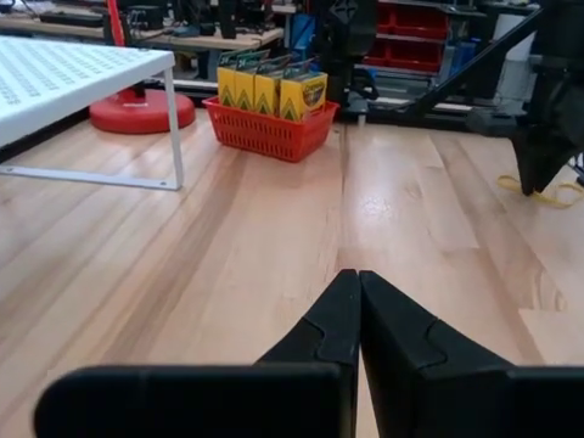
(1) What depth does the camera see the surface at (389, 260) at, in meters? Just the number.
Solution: 0.335
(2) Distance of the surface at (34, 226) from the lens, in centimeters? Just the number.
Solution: 36.7
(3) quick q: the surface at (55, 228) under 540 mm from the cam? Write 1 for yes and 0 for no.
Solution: 1
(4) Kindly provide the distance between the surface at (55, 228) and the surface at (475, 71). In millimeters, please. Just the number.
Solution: 607
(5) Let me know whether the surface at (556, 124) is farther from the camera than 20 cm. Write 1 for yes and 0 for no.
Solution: 1
